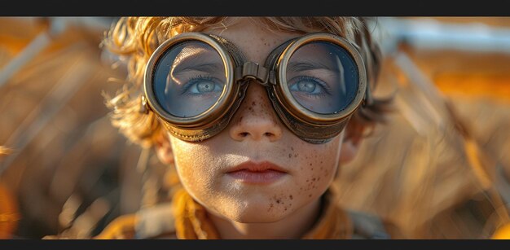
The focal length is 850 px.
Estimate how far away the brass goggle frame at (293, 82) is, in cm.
48.8
